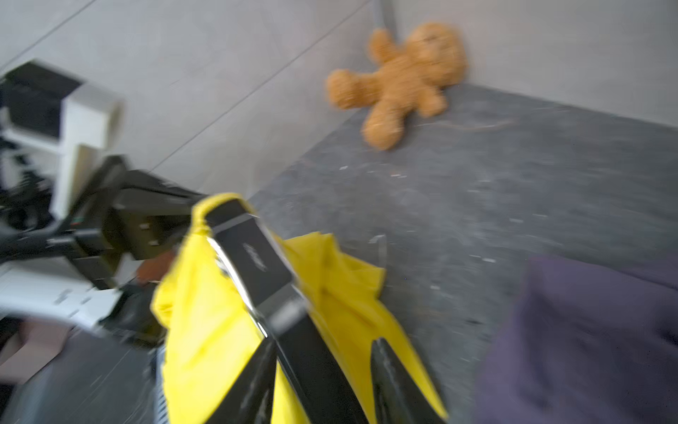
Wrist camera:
Query: Homework: given the wrist camera view, must the robot's hand move up or down to point directly at the cloth at column 582, row 358? Use a full sentence.
Result: In this camera frame, the fingers aim at the cloth at column 582, row 358 once they move down.
Query: Does the cloth at column 582, row 358 lie on the left-hand or right-hand side of the gripper? Use a full sentence.
Result: To reach the cloth at column 582, row 358, the hand has to go right.
Query: Please estimate how far the cloth at column 582, row 358 lies ahead of the gripper tips along its pointing axis. Use a full sentence.
Result: The along-axis distance from the fingertips to the cloth at column 582, row 358 works out to 8.3 cm.
